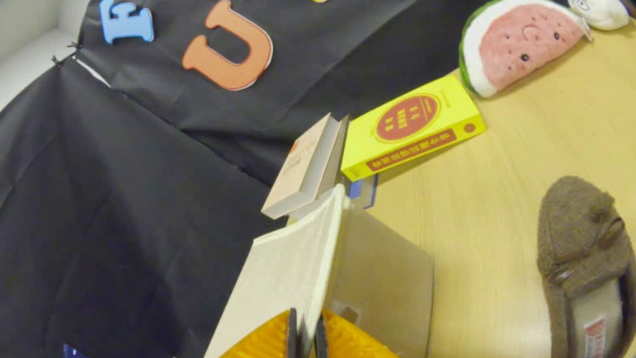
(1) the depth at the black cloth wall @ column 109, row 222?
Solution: around 77.6 cm
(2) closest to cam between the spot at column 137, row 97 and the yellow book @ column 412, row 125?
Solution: the yellow book @ column 412, row 125
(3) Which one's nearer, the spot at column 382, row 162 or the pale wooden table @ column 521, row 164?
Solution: the pale wooden table @ column 521, row 164
